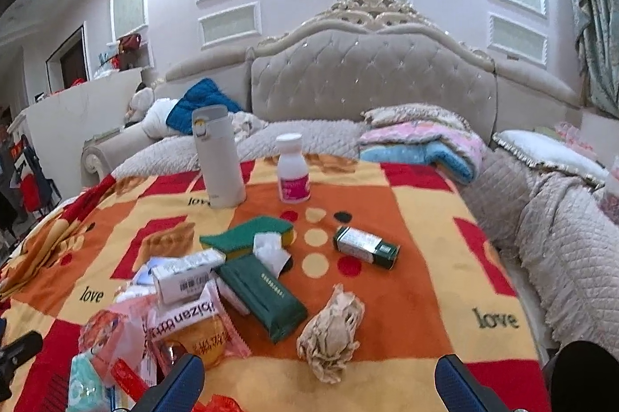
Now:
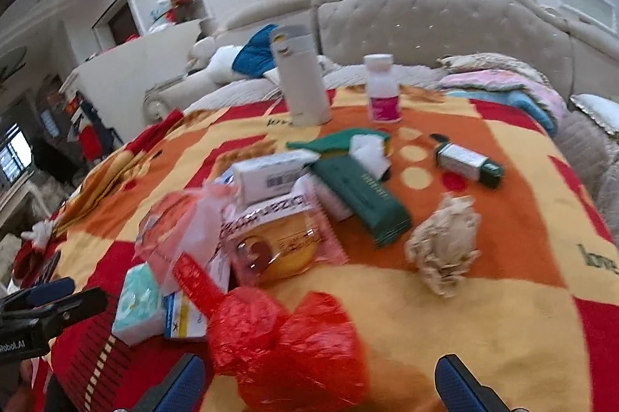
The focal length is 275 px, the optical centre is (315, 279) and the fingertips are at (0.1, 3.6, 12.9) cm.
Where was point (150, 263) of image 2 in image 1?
[92, 361]
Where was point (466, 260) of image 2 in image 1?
[347, 351]
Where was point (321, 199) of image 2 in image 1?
[225, 301]
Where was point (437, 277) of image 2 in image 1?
[321, 369]
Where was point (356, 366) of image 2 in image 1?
out of view
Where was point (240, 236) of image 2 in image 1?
[161, 340]
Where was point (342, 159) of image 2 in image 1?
[246, 259]
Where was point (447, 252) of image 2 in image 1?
[328, 349]
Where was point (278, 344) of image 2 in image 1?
out of view
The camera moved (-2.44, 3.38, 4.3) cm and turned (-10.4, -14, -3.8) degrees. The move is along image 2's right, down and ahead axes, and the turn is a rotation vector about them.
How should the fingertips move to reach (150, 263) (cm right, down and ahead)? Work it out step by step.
Same point in image 1: (92, 361)
Lens distortion: too large to triangulate
Depth ≈ 16.0 cm
Right of the camera ≈ -11.1 cm
Down from the camera ≈ -1.1 cm
Offset = (right, down, depth) − fingertips = (-11.1, -1.1, 16.0) − (0.1, 3.6, 12.9) = (-11.2, -4.7, 3.1) cm
Between the fingers? no
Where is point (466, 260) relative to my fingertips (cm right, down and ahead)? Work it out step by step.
Same point in image 1: (347, 351)
Lens distortion: too large to triangulate
Depth ≈ 15.8 cm
Right of the camera ≈ 9.7 cm
Down from the camera ≈ -1.2 cm
Offset = (right, down, depth) − fingertips = (9.7, -1.2, 15.8) − (0.1, 3.6, 12.9) = (9.6, -4.8, 2.9) cm
Between the fingers? no
